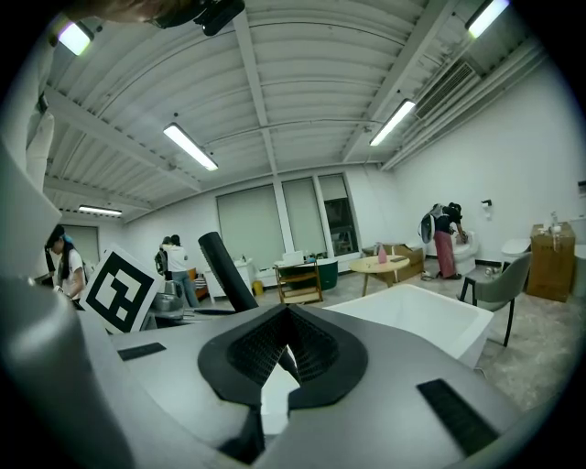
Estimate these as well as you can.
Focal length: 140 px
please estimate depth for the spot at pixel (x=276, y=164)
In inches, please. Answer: 114.0 inches
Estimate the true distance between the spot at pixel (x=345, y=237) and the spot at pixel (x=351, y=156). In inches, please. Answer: 78.0 inches
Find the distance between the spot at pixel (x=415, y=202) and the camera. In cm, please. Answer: 259.1 centimeters
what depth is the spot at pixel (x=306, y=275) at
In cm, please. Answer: 215.6 centimeters
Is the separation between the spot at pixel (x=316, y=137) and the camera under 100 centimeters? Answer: no
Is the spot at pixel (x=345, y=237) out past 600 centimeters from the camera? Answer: no
